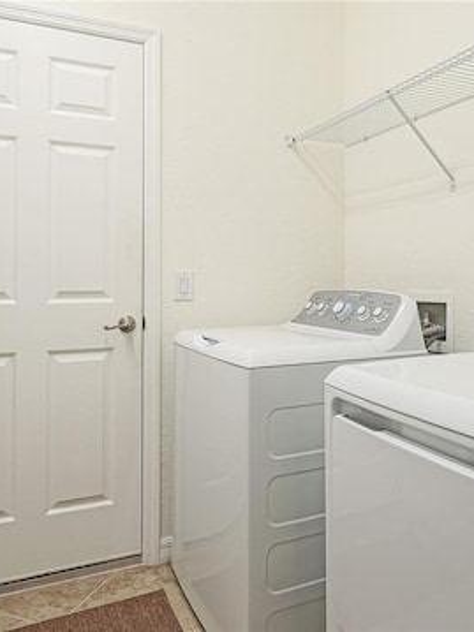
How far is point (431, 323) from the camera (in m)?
1.800
